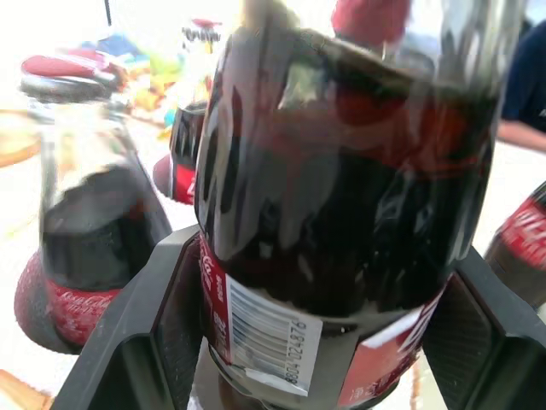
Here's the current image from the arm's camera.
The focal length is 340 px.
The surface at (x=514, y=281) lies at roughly 24 cm from the camera.
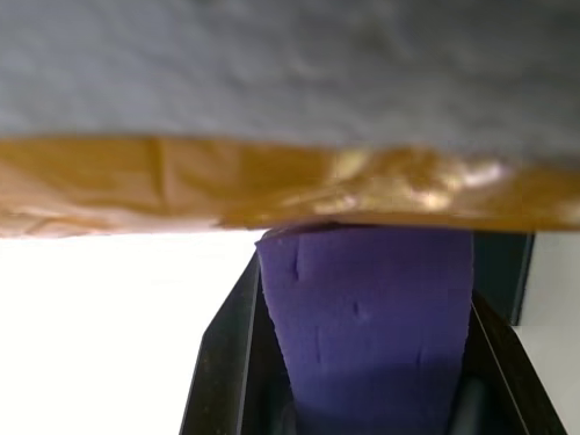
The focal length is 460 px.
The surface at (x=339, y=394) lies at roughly 6 cm from the camera.
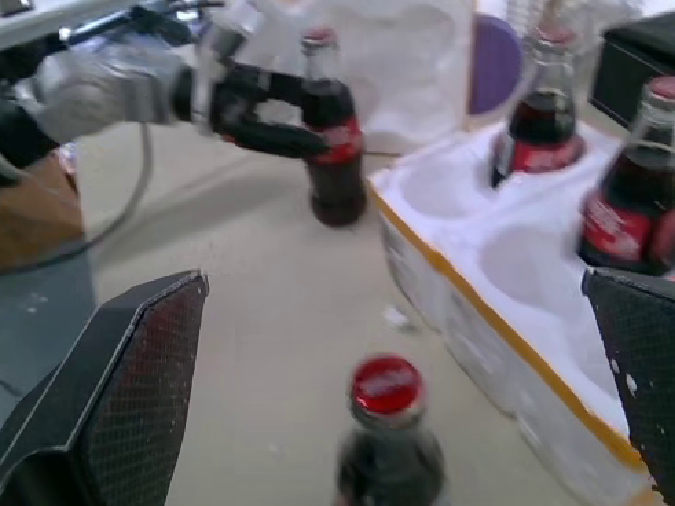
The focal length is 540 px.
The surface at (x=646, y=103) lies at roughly 29 cm from the camera.
